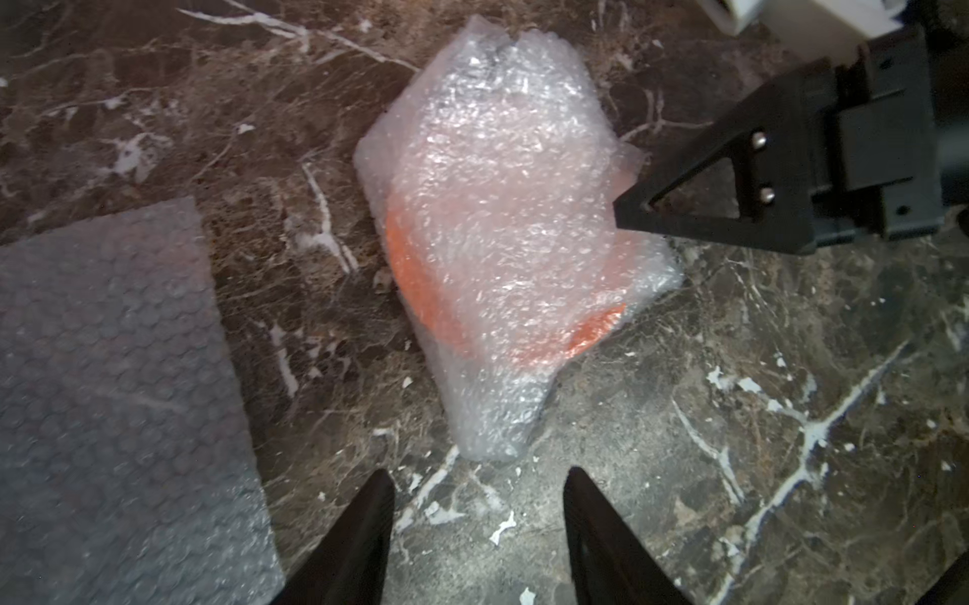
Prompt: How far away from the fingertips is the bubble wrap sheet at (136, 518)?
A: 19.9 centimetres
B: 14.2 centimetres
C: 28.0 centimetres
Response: A

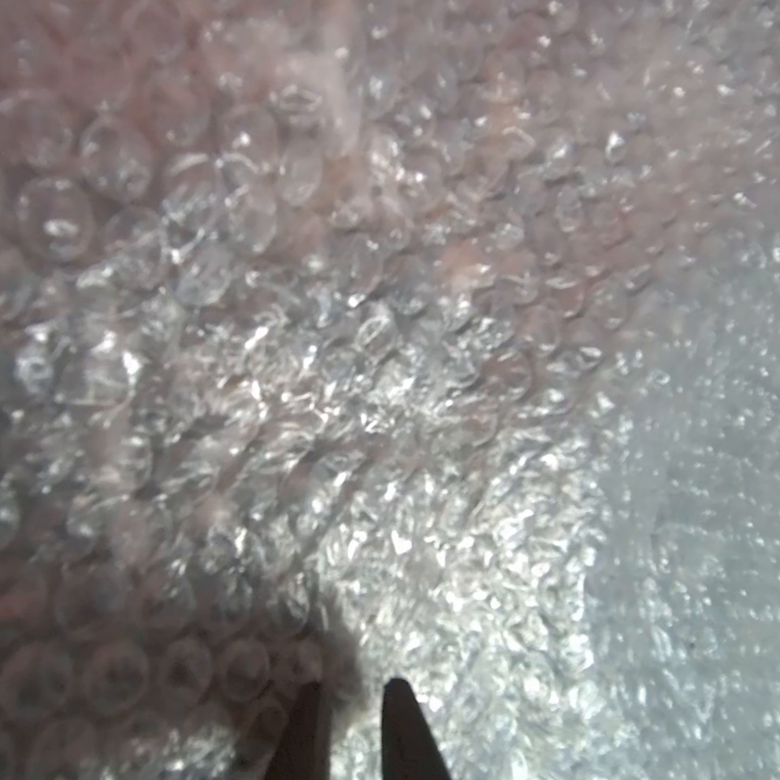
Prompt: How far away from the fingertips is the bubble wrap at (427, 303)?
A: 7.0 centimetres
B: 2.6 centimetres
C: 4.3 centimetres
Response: A

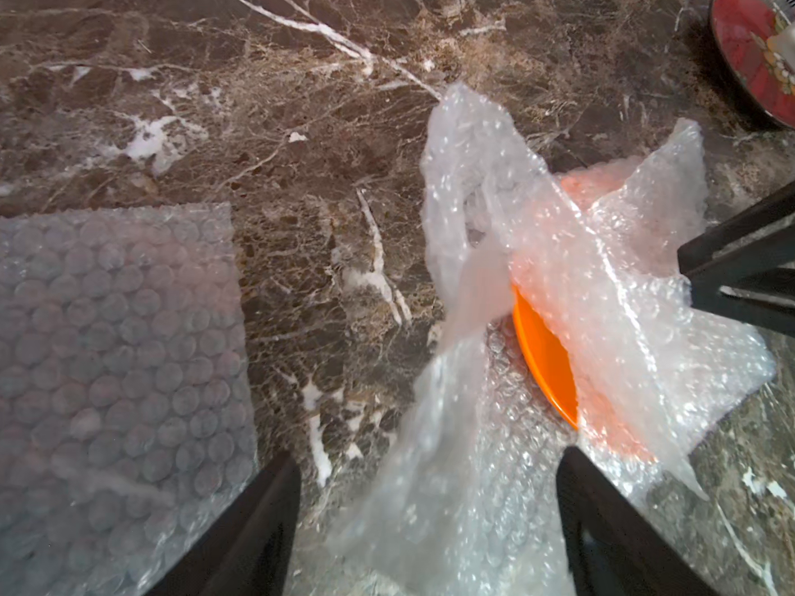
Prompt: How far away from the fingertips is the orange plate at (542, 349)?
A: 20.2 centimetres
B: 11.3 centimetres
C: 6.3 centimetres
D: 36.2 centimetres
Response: B

